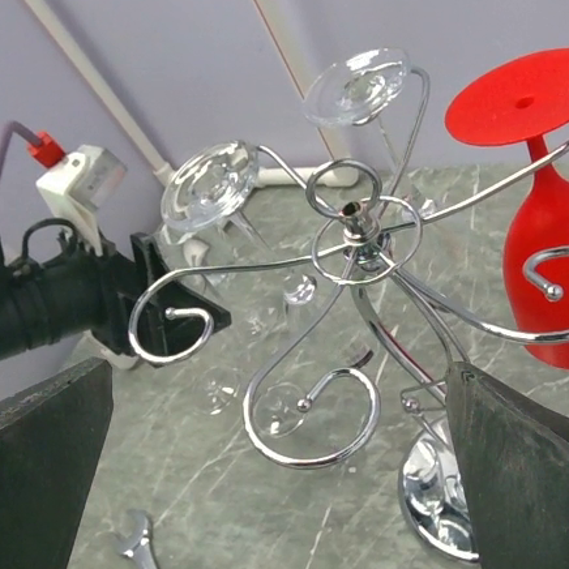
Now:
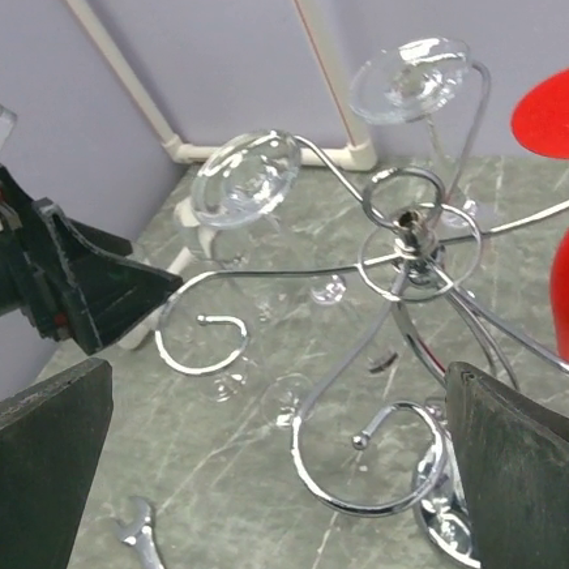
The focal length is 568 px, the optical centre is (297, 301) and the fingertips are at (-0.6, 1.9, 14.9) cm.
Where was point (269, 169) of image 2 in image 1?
[231, 175]
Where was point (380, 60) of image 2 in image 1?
[331, 73]
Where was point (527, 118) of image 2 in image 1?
[460, 113]
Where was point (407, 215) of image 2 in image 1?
[351, 206]
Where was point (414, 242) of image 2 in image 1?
[360, 230]
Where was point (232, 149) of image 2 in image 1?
[199, 159]
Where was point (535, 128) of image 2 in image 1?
[466, 121]
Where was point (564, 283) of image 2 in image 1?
[512, 268]
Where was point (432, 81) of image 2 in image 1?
[377, 86]
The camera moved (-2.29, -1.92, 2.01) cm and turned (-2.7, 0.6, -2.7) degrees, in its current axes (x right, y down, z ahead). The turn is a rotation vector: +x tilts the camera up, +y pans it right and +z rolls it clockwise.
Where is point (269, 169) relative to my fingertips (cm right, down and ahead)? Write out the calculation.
Same point in image 1: (231, 175)
Lens distortion: small
Without the rotation = (231, 175) rotated by (2.7, -0.6, 2.7) degrees = (231, 143)
Shift in x = 231 - 269 = -38 px
Pixels from centre = 231 - 297 = -66 px
Depth = (focal length * move right - pixels from centre * move ahead) / shift = (568 * (-2.29) - (-66) * 2.01) / (-38) = (-1300.72 - (-132.66)) / (-38) = -1168.06 / (-38) = 30.7 cm
Right of the camera = (x - centre x) * depth / focal length = (269 - 297) * 30.7 / 568 = -1.5 cm
Down from the camera = (y - centre y) * depth / focal length = (169 - 301) * 30.7 / 568 = -7.1 cm
From the fingertips = (right, down, depth) - fingertips = (-1.5, -7.1, 30.7) - (-0.6, 1.9, 14.9) = (-0.9, -9.0, 15.8) cm
If I closed now, would that point be between the fingertips? no
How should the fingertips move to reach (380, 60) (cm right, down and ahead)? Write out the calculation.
Same point in image 1: (331, 73)
Lens distortion: small
Without the rotation = (331, 73) rotated by (2.7, -0.6, 2.7) degrees = (337, 43)
Shift in x = 337 - 380 = -43 px
Pixels from centre = 337 - 297 = 40 px
Depth = (focal length * move right - pixels from centre * move ahead) / shift = (568 * (-2.29) - 40 * 2.01) / (-43) = (-1300.72 - 80.4) / (-43) = -1381.12 / (-43) = 32.1 cm
Right of the camera = (x - centre x) * depth / focal length = (380 - 297) * 32.1 / 568 = 4.7 cm
Down from the camera = (y - centre y) * depth / focal length = (60 - 301) * 32.1 / 568 = -13.6 cm
From the fingertips = (right, down, depth) - fingertips = (4.7, -13.6, 32.1) - (-0.6, 1.9, 14.9) = (5.3, -15.5, 17.2) cm
If I closed now, would that point be between the fingertips? no
